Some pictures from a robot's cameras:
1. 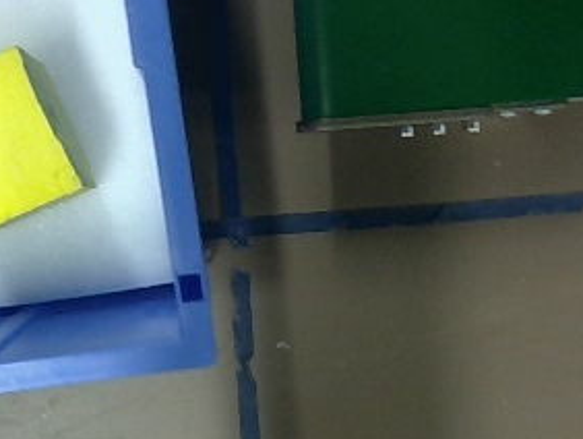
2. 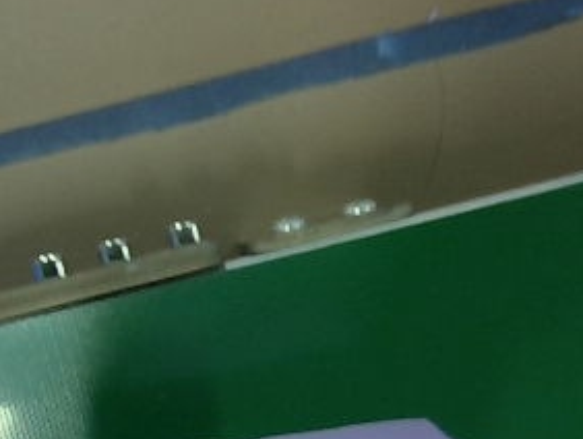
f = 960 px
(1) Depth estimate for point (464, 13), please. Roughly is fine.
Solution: Approximately 0.26 meters.
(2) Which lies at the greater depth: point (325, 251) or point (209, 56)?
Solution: Point (209, 56).
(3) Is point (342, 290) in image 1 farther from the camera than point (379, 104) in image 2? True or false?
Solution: True.
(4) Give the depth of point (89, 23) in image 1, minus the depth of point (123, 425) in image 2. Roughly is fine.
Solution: 0.27 meters.
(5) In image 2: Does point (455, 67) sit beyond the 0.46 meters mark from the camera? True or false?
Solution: False.
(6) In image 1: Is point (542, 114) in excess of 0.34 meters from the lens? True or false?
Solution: True.
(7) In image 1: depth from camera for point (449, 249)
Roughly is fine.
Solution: Approximately 0.51 meters.
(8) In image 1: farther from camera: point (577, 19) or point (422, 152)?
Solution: Point (422, 152).
